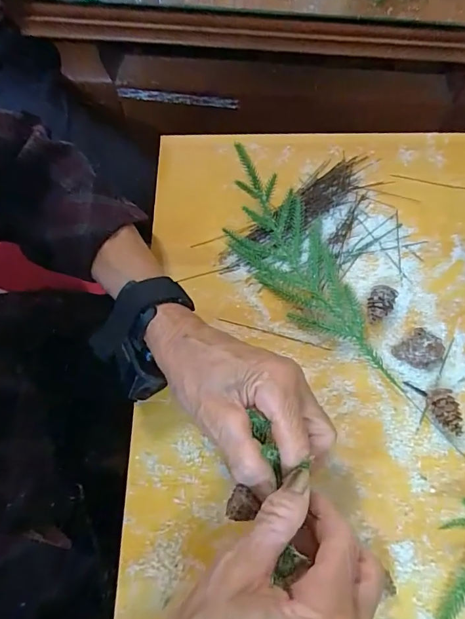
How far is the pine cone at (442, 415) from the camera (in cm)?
32.2
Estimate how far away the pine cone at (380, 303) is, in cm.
36.4
